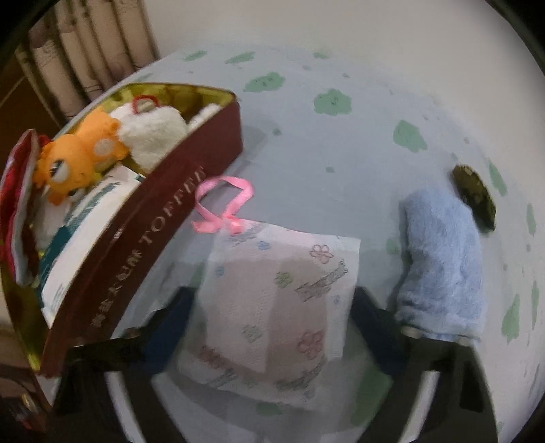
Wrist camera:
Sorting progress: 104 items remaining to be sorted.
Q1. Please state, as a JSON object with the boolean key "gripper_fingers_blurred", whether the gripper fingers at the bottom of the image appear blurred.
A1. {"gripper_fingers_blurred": true}

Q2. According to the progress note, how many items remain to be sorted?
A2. There are 104 items remaining to be sorted.

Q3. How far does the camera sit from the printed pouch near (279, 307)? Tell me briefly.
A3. Depth: 11.2cm.

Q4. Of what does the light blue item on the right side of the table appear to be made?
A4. It appears to be made of a soft, fuzzy fabric.

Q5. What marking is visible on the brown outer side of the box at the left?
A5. Pale printed lettering

